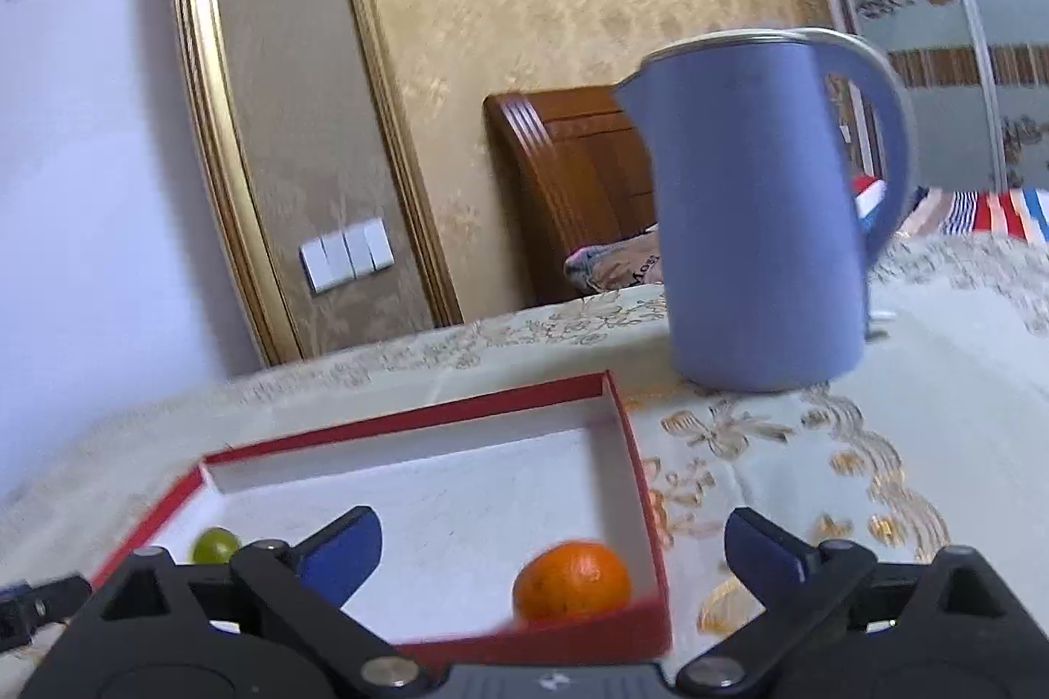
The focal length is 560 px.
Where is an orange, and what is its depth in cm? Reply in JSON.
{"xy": [578, 579], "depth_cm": 18.3}
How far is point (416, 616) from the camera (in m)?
0.23
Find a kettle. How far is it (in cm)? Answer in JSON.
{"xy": [768, 253], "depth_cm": 32.2}
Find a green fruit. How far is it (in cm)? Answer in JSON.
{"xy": [215, 545], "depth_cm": 26.3}
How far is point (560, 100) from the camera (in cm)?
125.6
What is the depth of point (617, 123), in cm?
134.7
